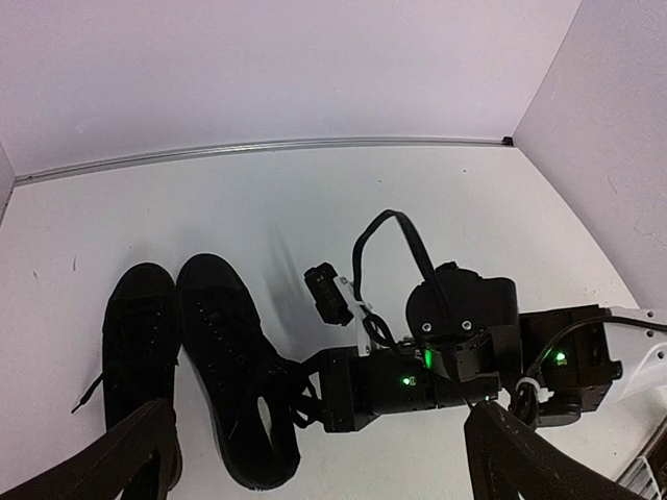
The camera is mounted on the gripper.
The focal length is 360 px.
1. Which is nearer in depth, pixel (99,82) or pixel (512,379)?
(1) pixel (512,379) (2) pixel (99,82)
1
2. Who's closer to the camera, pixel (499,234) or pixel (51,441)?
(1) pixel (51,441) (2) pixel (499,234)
1
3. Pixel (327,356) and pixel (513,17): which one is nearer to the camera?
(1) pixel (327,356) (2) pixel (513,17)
1
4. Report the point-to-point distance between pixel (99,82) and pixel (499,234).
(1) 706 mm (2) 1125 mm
1
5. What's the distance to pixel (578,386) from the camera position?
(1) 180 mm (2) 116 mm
1
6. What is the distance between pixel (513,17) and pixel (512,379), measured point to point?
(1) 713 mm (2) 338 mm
1
